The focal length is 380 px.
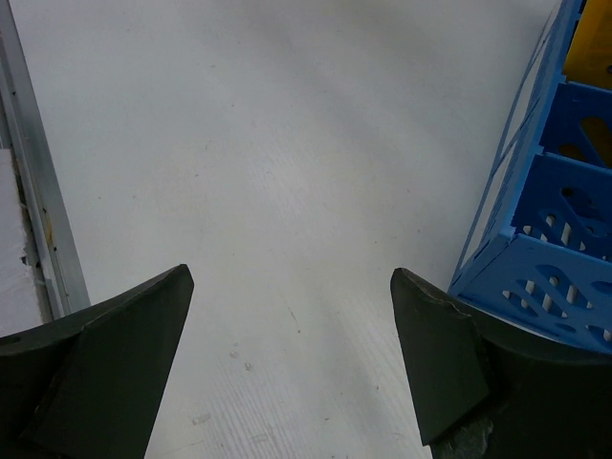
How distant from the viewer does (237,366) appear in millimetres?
295

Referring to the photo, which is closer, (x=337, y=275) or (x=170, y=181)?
(x=337, y=275)

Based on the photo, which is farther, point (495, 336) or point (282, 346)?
point (282, 346)

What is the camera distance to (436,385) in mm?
101

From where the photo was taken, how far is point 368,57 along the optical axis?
40.2cm

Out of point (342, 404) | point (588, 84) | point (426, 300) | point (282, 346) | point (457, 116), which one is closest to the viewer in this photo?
point (426, 300)

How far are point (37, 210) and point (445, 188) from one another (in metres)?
0.410

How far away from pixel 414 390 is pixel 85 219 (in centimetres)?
36.1

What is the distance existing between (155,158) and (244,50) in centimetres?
16.5

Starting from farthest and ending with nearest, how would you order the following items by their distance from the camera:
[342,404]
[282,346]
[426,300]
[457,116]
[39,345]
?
[457,116], [282,346], [342,404], [426,300], [39,345]

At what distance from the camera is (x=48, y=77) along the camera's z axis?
17.96 inches

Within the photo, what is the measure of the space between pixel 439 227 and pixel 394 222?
0.124 ft

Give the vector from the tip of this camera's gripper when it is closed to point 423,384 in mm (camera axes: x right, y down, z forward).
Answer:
(41, 28, -38)

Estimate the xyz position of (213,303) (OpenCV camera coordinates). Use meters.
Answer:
(-0.079, 0.058, 0.318)

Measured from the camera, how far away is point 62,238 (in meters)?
0.366

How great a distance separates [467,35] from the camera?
1.301ft

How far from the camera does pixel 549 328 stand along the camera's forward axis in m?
0.262

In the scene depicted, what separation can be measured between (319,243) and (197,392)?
15.5 centimetres

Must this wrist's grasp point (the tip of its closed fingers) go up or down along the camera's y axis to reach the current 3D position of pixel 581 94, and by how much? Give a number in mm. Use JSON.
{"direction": "up", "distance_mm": 97}

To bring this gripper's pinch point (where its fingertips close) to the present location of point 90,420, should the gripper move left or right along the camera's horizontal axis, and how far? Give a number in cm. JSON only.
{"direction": "left", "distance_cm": 4.2}

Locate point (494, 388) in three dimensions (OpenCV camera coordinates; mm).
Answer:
(35, 29, 70)

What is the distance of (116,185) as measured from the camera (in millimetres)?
380

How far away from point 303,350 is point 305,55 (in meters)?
0.314

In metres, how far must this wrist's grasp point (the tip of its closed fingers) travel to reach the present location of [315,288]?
0.166

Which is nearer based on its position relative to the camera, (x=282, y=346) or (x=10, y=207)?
(x=282, y=346)

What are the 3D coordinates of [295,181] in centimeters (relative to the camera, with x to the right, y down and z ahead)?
(-1.0, -5.1, 35.4)

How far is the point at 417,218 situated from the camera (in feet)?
1.065
